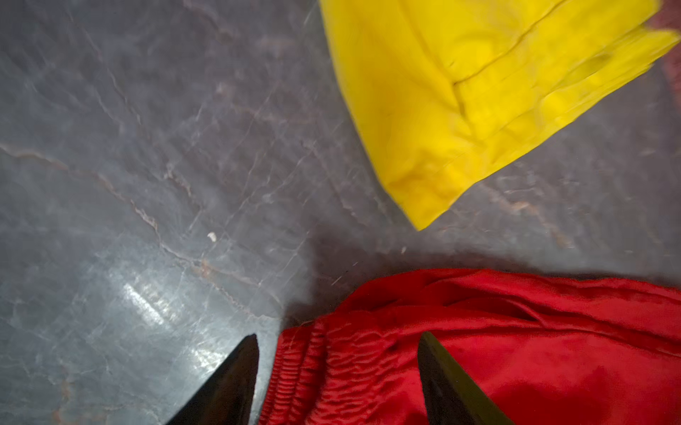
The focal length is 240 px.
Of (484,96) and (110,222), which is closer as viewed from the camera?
(110,222)

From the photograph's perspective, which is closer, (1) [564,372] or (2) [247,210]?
(2) [247,210]

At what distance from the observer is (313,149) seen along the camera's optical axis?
0.17m

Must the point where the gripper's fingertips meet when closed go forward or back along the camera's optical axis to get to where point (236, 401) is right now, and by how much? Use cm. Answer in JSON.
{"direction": "back", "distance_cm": 1.8}

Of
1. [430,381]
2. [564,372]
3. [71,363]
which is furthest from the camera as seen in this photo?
[564,372]

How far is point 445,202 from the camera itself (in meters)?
0.17

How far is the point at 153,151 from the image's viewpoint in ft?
0.47

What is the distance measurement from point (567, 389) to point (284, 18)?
0.36m

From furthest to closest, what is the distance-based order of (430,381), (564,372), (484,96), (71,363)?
(564,372) → (484,96) → (71,363) → (430,381)

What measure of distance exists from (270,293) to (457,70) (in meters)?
0.20

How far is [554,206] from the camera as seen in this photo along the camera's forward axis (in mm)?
235

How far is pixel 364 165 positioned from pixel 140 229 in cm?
14.8

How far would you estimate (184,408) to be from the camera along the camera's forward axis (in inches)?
2.43

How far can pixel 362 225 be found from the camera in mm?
179

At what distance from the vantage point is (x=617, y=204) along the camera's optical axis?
0.26 metres

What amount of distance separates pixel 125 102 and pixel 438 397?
8.01 inches

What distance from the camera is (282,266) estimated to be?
164 mm

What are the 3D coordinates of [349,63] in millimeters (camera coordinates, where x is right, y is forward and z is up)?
(7, 155, 90)

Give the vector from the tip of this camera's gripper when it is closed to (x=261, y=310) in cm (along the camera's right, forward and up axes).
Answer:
(-5.1, 6.6, -1.1)

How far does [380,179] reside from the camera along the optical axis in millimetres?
171

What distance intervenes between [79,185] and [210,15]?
121 mm

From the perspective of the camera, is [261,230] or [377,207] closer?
[261,230]

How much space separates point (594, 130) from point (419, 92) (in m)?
0.23

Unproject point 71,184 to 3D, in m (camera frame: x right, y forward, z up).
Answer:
(-0.147, 0.132, 0.014)

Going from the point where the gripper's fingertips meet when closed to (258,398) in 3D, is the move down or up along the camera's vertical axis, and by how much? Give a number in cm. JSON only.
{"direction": "down", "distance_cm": 6.7}

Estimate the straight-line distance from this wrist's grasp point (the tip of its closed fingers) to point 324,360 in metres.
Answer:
0.04

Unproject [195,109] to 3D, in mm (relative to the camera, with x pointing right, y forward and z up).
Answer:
(-89, 148, 59)
